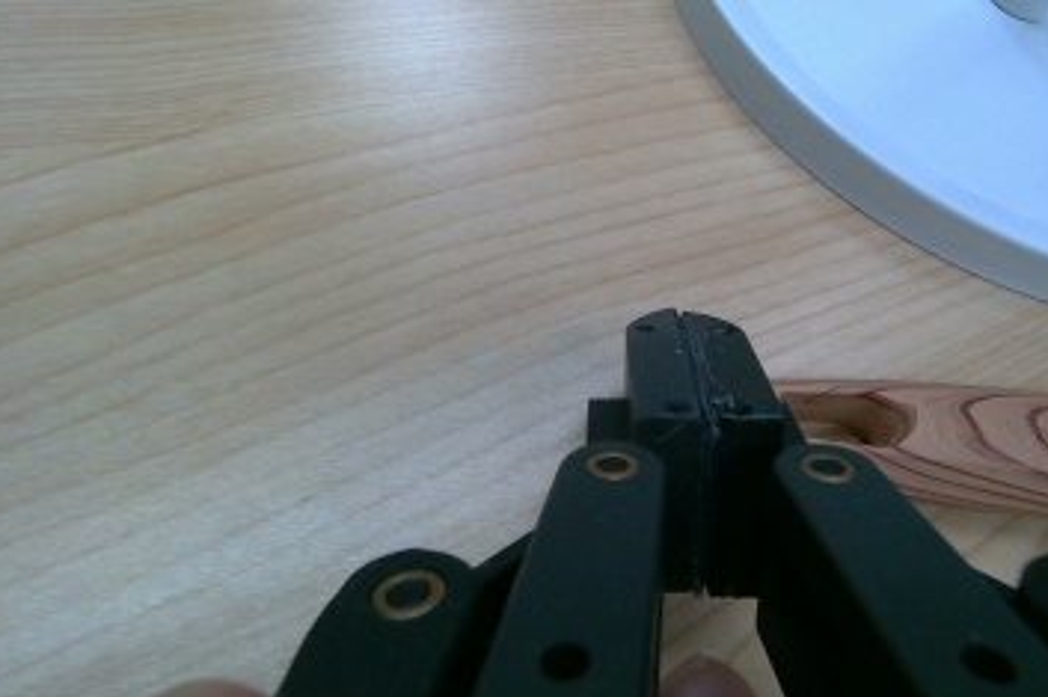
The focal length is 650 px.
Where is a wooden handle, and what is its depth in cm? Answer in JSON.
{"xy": [975, 446], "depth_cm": 10.7}
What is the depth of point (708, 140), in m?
0.15
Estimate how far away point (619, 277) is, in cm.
12.4
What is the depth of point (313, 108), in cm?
12.8
